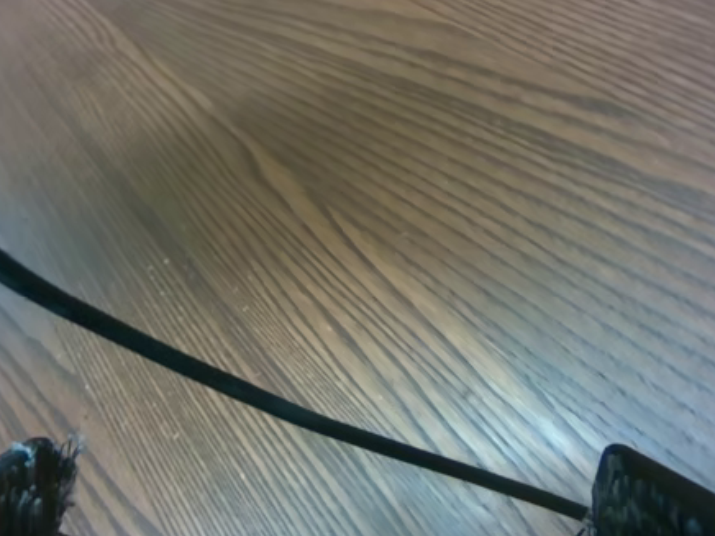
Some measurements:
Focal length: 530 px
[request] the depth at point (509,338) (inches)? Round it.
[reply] 9
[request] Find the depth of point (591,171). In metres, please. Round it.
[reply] 0.24
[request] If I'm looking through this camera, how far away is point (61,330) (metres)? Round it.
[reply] 0.31
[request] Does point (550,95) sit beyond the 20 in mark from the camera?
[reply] No
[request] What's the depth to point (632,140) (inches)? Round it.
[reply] 9
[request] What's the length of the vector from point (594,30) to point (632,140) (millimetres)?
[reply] 67
